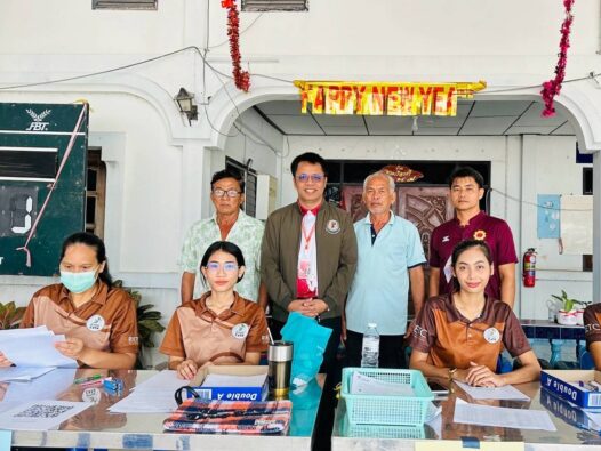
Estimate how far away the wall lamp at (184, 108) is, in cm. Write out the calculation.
Edge pixels: (180, 88), (194, 122)
Actual size ≈ 29.1 cm
Size in pixels = √((194 - 180)² + (122 - 88)²) = 37 px
Focal length ≈ 530 px
Depth = focal length · actual size / size in pixels = 530 · 29.1 / 37 = 416.8 cm
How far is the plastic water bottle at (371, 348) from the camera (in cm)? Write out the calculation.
Edge pixels: (371, 323), (369, 367)
Actual size ≈ 17.9 cm
Size in pixels = √((371 - 369)² + (367 - 323)²) = 44 px
Depth = focal length · actual size / size in pixels = 530 · 17.9 / 44 = 215.6 cm
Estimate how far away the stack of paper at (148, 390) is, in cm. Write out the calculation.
Edge pixels: (111, 412), (175, 371)
Actual size ≈ 24.8 cm
Size in pixels = √((175 - 111)² + (412 - 371)²) = 76 px
Depth = focal length · actual size / size in pixels = 530 · 24.8 / 76 = 172.9 cm
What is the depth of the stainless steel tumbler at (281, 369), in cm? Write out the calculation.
Edge pixels: (280, 340), (278, 399)
Actual size ≈ 20.0 cm
Size in pixels = √((280 - 278)² + (399 - 340)²) = 59 px
Depth = focal length · actual size / size in pixels = 530 · 20.0 / 59 = 179.7 cm
